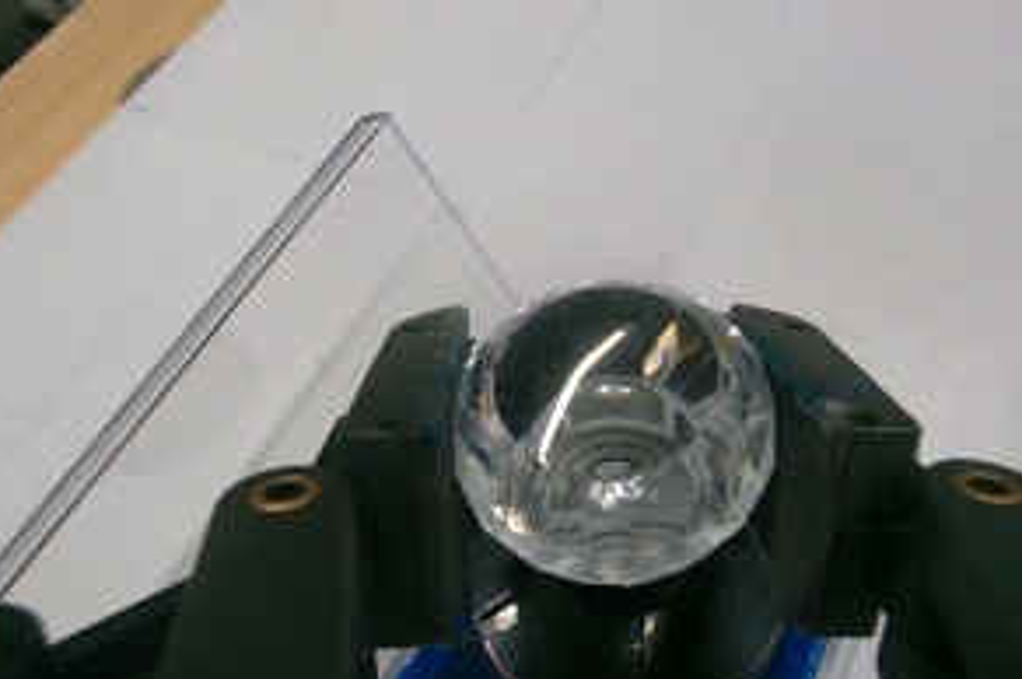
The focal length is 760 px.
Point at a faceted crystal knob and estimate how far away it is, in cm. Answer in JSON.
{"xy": [614, 397], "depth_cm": 8.7}
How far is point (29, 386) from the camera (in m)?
0.24
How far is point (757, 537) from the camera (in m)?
0.10
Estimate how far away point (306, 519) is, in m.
0.07
